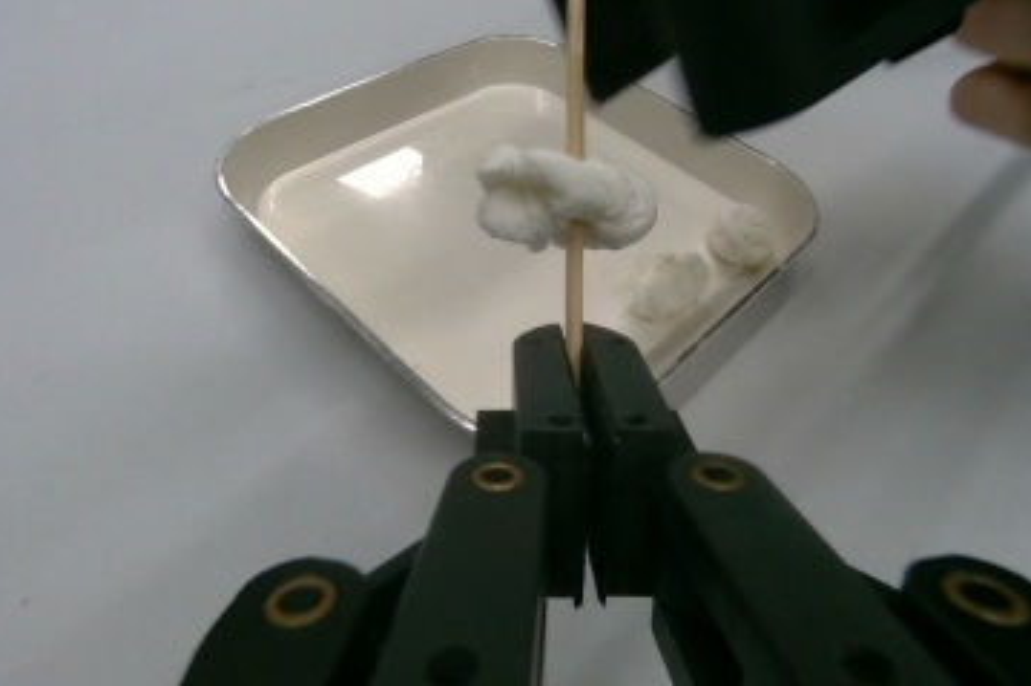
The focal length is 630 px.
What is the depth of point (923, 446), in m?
0.169
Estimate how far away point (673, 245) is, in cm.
20.8
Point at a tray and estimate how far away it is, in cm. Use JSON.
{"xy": [348, 179], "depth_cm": 21.5}
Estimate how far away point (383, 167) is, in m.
0.220
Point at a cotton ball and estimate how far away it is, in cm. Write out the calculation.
Pixel: (673, 276)
Edges: (669, 254), (669, 317)
Size in pixels = 317 - 254 = 63 px
Physical size ≈ 1.9 cm
Distance = focal length × physical size / size in pixels = 630 × 1.9 / 63 = 19.0 cm
